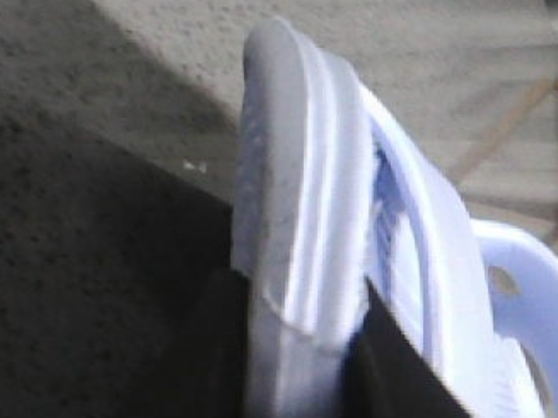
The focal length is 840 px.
Kindly provide the distance between pixel 215,209 and pixel 343,255.
[A] 13.2 in [B] 6.8 in
[B] 6.8 in
Determine the distance from pixel 454,2 to pixel 159,270.
[A] 13.8 in [B] 26.5 in
[A] 13.8 in
Need depth of pixel 215,209 from the camera.
[A] 21.0 in [B] 10.6 in
[B] 10.6 in
What's the camera's distance to pixel 217,84?
[A] 5.6 in [B] 3.0 in [C] 10.4 in
[C] 10.4 in
How far into the scene is pixel 180,362, counting from the camera?
[A] 6.9 in [B] 3.5 in [C] 1.8 in [D] 0.9 in
[B] 3.5 in
distance from pixel 159,285 to pixel 180,362?
[A] 25.3 in [B] 15.7 in [C] 6.1 in [D] 9.8 in
[C] 6.1 in
Give the depth of pixel 454,2 relative to the camera.
[A] 13.3 in [B] 20.6 in
[B] 20.6 in
